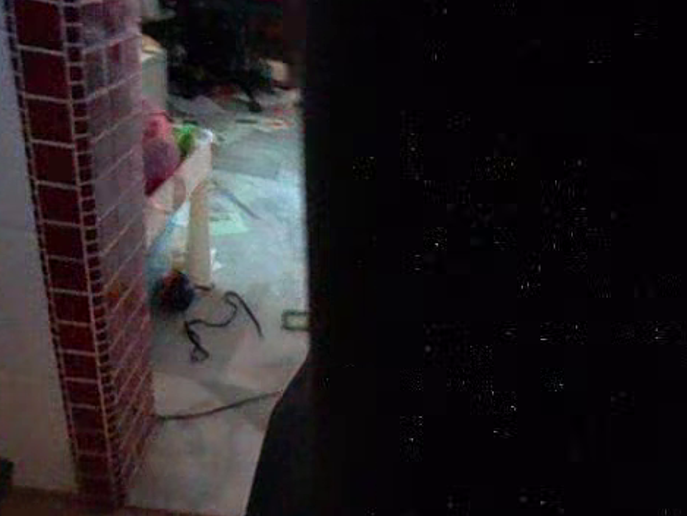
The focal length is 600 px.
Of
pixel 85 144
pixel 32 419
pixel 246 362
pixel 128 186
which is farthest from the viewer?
pixel 246 362

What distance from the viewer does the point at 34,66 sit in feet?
2.065

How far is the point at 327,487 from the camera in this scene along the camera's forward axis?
0.206 ft

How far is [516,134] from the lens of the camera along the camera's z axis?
4.7 cm

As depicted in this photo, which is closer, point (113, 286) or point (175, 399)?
point (113, 286)

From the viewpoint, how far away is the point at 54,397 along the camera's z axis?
2.939ft

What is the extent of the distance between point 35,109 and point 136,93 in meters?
0.168

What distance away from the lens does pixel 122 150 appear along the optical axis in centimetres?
78.1

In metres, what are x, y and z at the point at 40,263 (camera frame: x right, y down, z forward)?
(-0.379, 0.006, 0.765)

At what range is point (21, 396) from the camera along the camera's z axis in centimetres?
90.4

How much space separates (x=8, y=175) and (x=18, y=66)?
13.5cm

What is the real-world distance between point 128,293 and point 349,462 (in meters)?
0.879

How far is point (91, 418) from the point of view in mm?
899

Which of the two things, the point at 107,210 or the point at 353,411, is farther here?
the point at 107,210

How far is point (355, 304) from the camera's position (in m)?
0.054

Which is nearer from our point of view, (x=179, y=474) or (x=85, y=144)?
(x=85, y=144)

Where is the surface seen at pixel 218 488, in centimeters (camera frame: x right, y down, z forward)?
(-21.2, 39.5, 103.7)

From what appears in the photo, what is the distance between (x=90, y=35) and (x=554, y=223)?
69.9cm

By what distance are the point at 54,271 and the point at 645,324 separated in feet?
2.672

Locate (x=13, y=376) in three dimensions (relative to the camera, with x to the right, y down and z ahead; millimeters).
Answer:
(-472, 169, 882)

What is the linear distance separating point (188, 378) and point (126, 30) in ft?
2.432

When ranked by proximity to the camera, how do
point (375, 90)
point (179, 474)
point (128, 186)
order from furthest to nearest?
1. point (179, 474)
2. point (128, 186)
3. point (375, 90)

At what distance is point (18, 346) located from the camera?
0.849 meters
